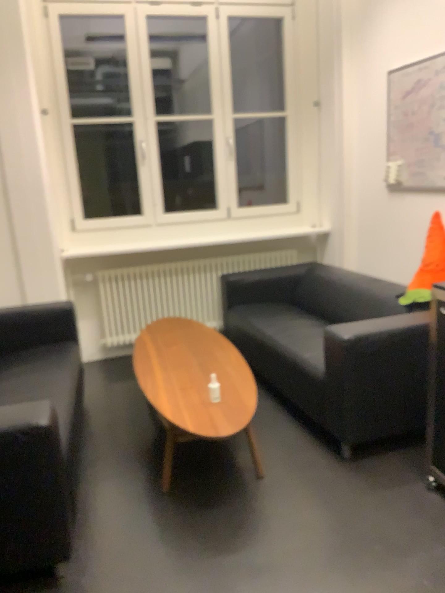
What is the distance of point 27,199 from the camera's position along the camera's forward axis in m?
3.22

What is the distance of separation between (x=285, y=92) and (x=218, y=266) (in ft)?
5.18

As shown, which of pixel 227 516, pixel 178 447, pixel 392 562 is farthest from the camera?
pixel 178 447

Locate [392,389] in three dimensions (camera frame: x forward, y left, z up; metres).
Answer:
(2.36, -0.80, -0.47)

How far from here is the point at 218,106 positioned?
3.94 metres

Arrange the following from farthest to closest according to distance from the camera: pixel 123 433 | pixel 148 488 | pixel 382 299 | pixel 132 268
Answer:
pixel 132 268 → pixel 382 299 → pixel 123 433 → pixel 148 488

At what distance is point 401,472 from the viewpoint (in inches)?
89.8

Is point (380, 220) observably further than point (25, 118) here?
Yes

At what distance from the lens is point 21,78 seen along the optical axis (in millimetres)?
3107

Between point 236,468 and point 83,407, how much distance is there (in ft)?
3.78

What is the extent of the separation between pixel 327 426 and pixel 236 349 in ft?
3.82

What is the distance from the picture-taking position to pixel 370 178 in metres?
3.39

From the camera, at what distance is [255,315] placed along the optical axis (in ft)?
11.7

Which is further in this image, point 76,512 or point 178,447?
point 178,447

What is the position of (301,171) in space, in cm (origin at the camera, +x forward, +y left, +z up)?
(423, -67, 100)

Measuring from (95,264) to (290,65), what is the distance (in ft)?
7.51

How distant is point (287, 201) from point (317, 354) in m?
2.04

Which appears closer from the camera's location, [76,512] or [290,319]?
[76,512]

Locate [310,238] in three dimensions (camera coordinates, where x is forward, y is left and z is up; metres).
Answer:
(4.20, -0.75, 0.43)

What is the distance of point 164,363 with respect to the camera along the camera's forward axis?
2.71m

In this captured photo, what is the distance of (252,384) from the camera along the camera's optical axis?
7.72ft

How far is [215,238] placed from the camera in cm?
402

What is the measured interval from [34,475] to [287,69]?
3707mm
